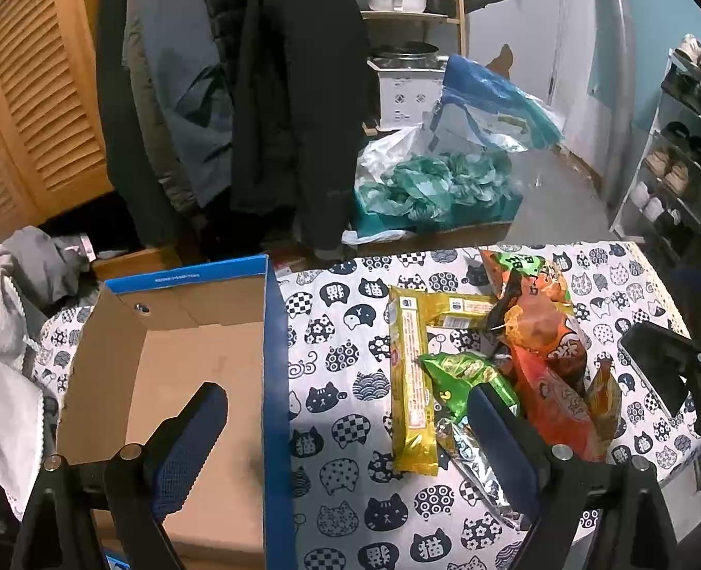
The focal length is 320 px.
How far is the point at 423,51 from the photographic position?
65.2 cm

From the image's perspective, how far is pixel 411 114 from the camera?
0.696 metres

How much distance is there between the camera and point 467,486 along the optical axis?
254mm

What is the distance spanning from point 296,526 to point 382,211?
461 millimetres

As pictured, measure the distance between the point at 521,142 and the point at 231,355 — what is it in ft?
1.850

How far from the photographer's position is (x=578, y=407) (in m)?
0.221

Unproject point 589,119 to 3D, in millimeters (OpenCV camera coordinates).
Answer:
(1290, -910, 1169)

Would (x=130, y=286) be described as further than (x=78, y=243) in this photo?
No

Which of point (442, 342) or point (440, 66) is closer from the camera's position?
point (442, 342)

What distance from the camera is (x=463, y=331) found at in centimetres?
37.7

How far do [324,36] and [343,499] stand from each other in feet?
1.915

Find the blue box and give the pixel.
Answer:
(275,351)

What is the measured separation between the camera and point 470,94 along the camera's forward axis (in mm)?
426

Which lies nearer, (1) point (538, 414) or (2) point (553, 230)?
(1) point (538, 414)

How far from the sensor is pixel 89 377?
0.831 ft

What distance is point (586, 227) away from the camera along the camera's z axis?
1.081 meters

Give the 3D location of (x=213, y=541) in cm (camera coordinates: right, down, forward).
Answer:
(-14.1, 26.3, 22.3)

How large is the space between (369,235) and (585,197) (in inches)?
53.76
